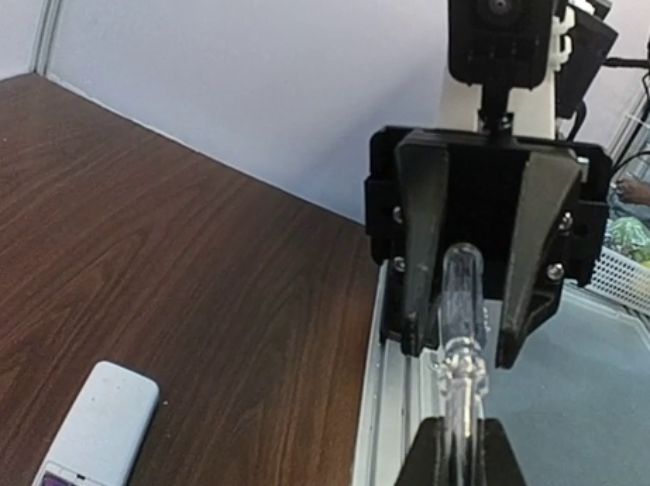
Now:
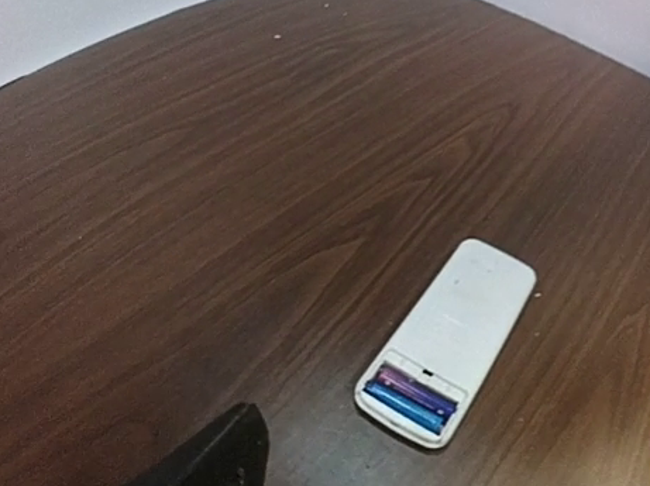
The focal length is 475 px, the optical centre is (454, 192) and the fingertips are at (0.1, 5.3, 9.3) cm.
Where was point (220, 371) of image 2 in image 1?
out of view
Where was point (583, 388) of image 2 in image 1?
[214, 475]
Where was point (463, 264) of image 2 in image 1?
[97, 383]
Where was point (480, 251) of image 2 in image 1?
[110, 371]
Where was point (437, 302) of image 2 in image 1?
[80, 418]
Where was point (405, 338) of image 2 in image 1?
[59, 451]
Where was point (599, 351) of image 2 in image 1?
[225, 443]
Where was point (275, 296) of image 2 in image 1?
out of view
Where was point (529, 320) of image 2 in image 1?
[160, 425]
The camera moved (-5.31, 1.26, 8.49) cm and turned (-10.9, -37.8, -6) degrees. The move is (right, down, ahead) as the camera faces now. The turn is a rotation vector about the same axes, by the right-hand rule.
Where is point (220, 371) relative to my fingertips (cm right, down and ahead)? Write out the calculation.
In image 1: out of view, so can't triangulate
Depth: about 22.3 cm
Right of the camera: about -12.6 cm
Down from the camera: about 9.6 cm
From the fingertips = (right, down, depth) - fingertips = (-12.6, 9.6, 22.3) - (0.1, 5.3, 9.3) = (-12.7, 4.3, 13.0) cm
Would the fingertips close on that exact spot? no
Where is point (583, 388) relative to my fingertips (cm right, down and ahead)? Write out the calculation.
In image 1: (214, 475)
Lens distortion: too large to triangulate
Depth: about 25.9 cm
Right of the camera: about 7.6 cm
Down from the camera: about 11.6 cm
From the fingertips = (right, down, depth) - fingertips = (7.6, 11.6, 25.9) - (0.1, 5.3, 9.3) = (7.5, 6.3, 16.6) cm
Would the fingertips close on that exact spot? no
